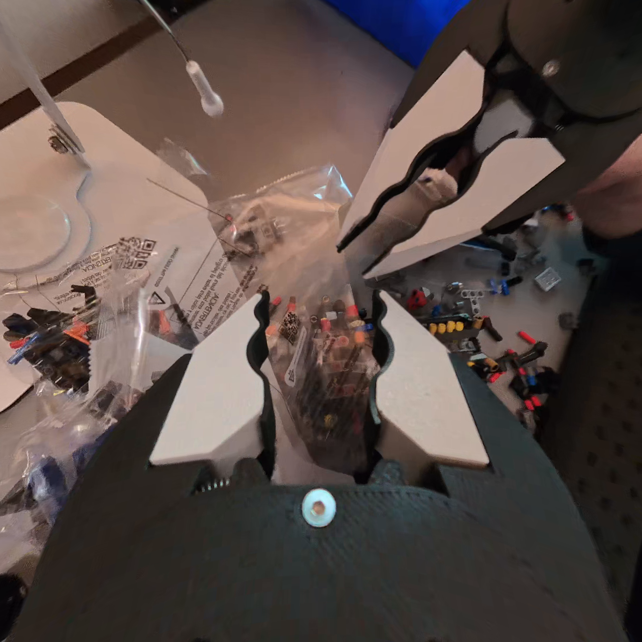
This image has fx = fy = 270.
The extra depth of pixel (515, 333) over pixel (456, 211) is 117 mm.
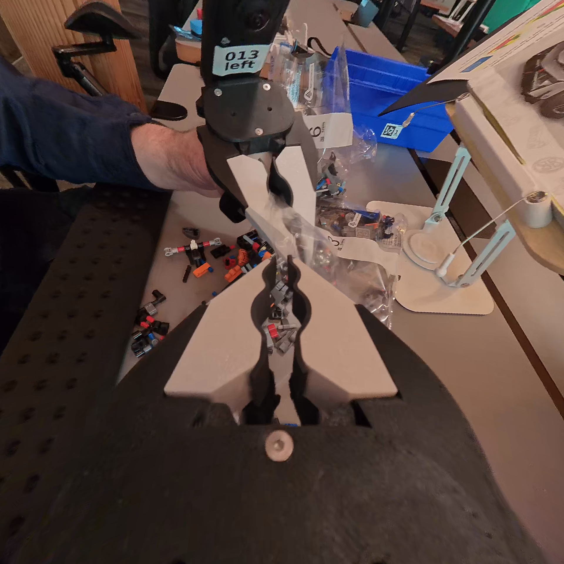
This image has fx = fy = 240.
The extra depth of pixel (562, 122) over pixel (139, 522) is 172 mm.
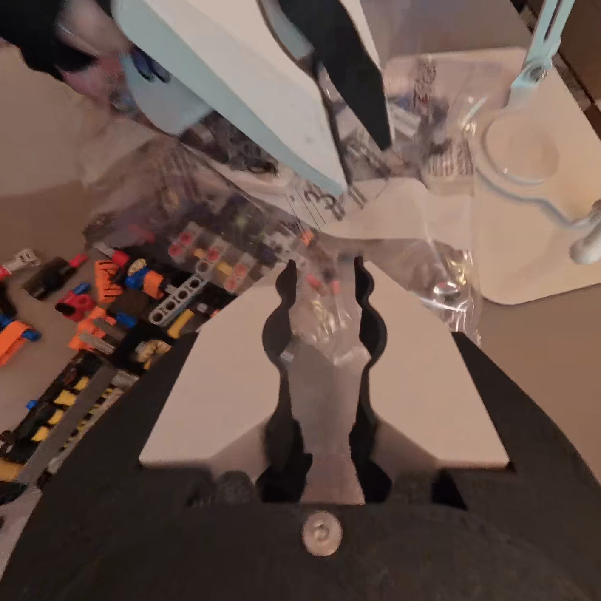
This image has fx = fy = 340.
The extra depth of pixel (398, 244) over pixel (469, 372) is 110 mm.
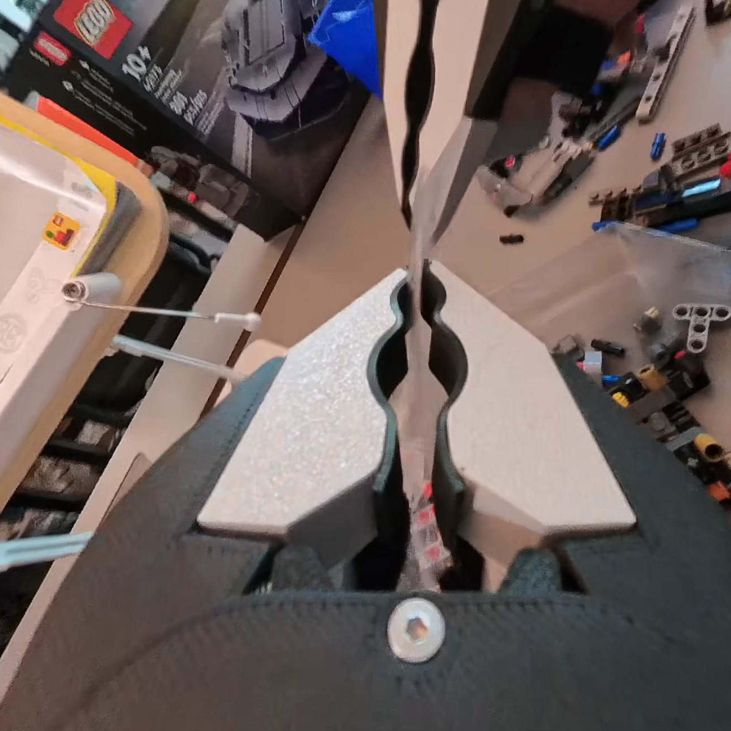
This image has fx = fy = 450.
The extra depth of pixel (30, 576) over pixel (712, 380) is 1587 mm.
